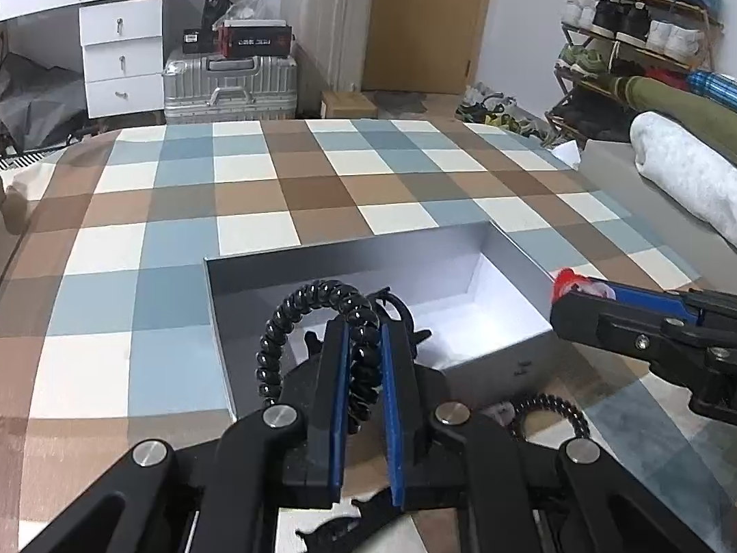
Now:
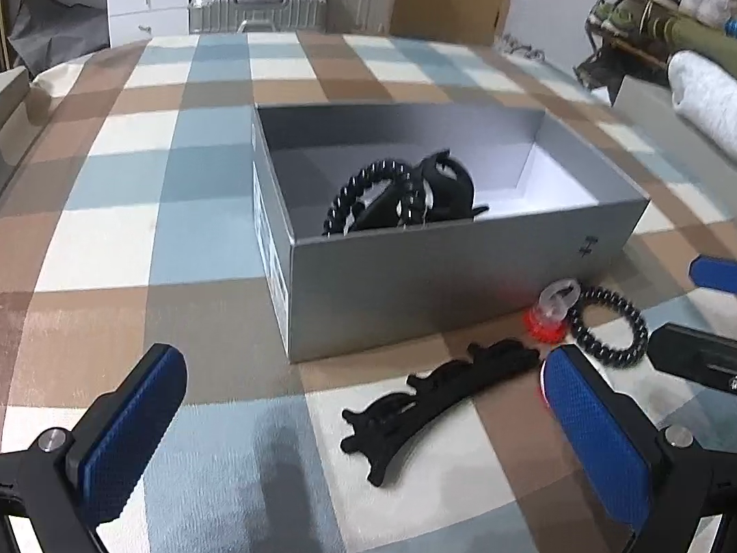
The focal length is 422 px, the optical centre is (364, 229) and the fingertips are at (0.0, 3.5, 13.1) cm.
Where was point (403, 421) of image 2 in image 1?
[349, 537]
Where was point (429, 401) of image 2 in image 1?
[372, 519]
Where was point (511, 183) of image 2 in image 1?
[462, 289]
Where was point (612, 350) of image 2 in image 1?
[552, 448]
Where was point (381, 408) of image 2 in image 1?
[329, 529]
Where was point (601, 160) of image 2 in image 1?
[543, 276]
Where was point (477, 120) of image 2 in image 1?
[422, 243]
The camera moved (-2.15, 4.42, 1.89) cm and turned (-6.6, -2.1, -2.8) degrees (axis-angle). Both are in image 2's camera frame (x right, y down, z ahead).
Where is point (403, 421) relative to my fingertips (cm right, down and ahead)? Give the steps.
Match in image 1: (349, 537)
Lens distortion: too large to triangulate
Depth ~ 13.6 cm
Right of the camera ~ 1.4 cm
Down from the camera ~ 6.7 cm
From the fingertips = (right, down, depth) - fingertips = (1.4, 6.7, 13.6) - (0.0, 3.5, 13.1) = (1.4, 3.2, 0.5) cm
Between the fingers? no
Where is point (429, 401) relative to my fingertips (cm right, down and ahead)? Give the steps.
Match in image 1: (372, 519)
Lens distortion: too large to triangulate
Depth ~ 14.4 cm
Right of the camera ~ 2.4 cm
Down from the camera ~ 6.3 cm
From the fingertips = (right, down, depth) - fingertips = (2.4, 6.3, 14.4) - (0.0, 3.5, 13.1) = (2.4, 2.8, 1.3) cm
Between the fingers? no
